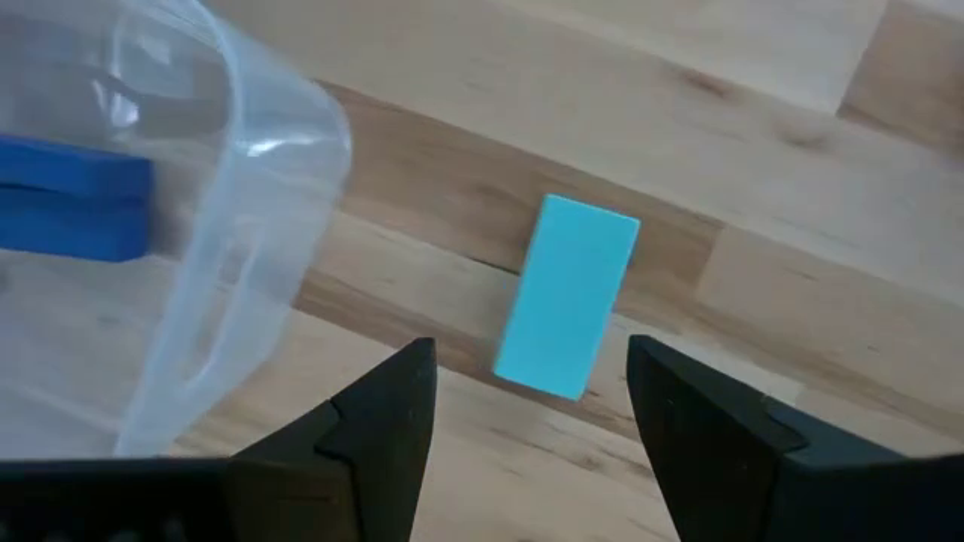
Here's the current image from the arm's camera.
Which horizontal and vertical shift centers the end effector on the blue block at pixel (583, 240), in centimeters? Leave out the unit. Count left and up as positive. [-1.7, 1.2]
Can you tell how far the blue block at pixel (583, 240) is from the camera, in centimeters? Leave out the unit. 15.0
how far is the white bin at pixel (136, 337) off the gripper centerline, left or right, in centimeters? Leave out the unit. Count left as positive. 16.3
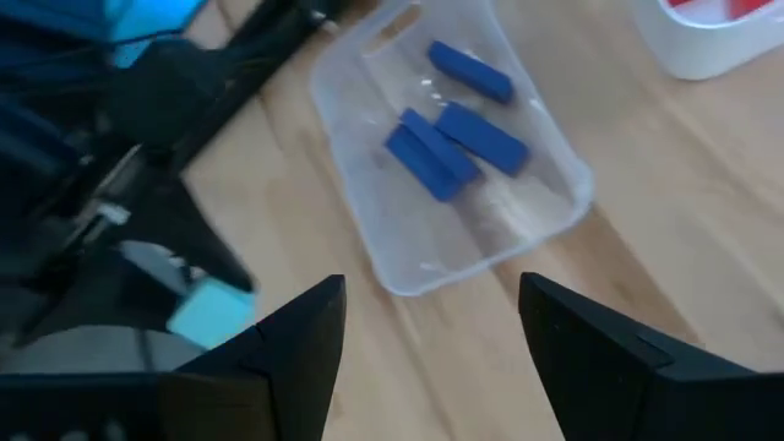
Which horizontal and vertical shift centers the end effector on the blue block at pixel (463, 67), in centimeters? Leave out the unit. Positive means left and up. [-3.8, 5.9]
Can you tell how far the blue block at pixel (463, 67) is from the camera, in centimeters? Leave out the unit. 30.7
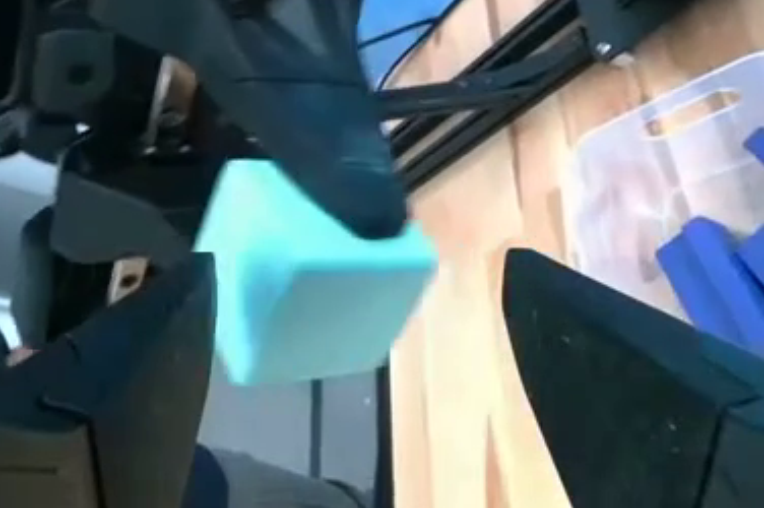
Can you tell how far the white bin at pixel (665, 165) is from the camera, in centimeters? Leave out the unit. 42.8
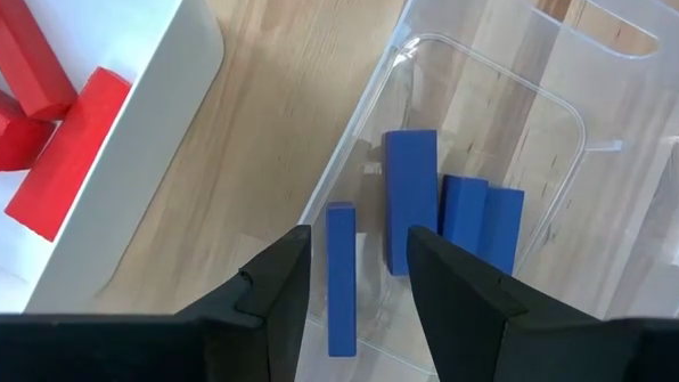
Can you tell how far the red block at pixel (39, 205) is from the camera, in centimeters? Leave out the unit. 18.8
